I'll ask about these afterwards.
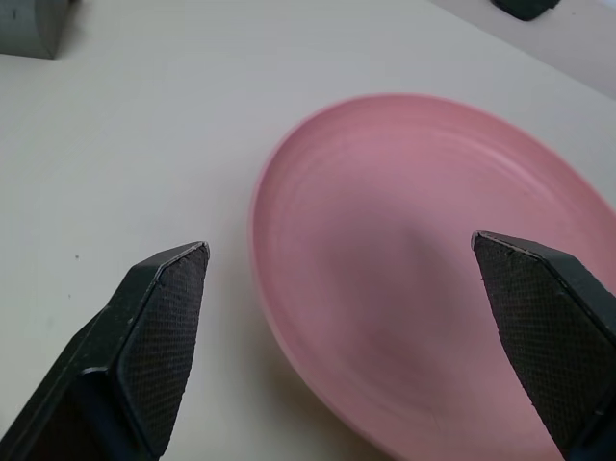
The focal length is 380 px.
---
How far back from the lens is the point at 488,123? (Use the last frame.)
22.4 centimetres
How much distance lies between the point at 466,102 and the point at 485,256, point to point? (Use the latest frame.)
21.4 centimetres
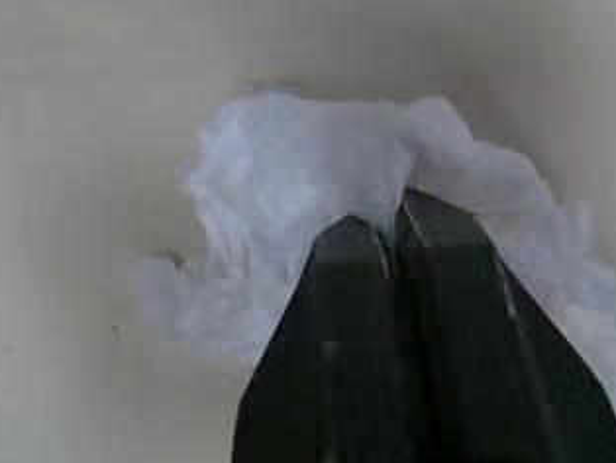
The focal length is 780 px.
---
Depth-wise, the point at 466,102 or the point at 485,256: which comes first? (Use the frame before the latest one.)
The point at 485,256
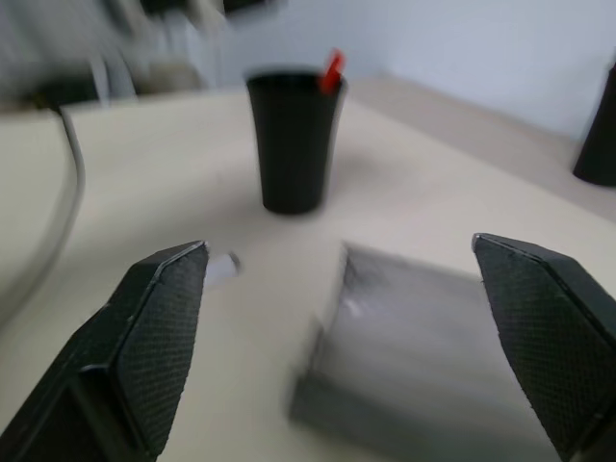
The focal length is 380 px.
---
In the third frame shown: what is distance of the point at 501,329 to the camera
8.7 centimetres
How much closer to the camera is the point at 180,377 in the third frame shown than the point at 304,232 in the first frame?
9.9 centimetres
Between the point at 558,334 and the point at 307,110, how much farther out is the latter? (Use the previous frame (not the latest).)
4.0 centimetres
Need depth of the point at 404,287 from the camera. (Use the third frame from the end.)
17.1 centimetres
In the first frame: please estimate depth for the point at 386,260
18.0 centimetres
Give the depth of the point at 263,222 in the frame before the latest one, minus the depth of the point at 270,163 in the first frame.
-6.2 centimetres
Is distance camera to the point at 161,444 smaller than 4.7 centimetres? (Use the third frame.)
No
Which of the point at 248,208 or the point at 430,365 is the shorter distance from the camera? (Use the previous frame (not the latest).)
The point at 430,365
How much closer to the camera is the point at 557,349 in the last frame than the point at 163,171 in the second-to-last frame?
5.6 centimetres
